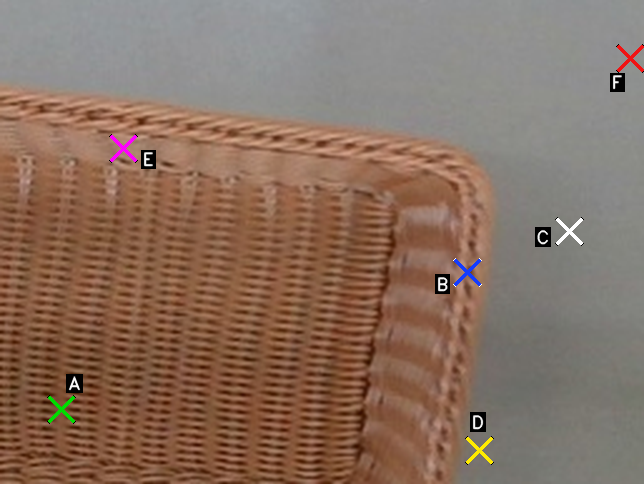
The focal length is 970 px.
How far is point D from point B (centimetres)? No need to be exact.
14 cm.
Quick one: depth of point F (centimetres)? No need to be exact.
56 cm.
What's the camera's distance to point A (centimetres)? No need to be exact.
54 cm.
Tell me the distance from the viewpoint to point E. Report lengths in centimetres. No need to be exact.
50 cm.
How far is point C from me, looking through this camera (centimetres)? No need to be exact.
57 cm.
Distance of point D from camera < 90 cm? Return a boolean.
True
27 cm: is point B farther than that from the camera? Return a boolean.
True
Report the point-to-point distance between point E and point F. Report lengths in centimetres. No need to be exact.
28 cm.
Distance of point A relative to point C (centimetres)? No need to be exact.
31 cm.
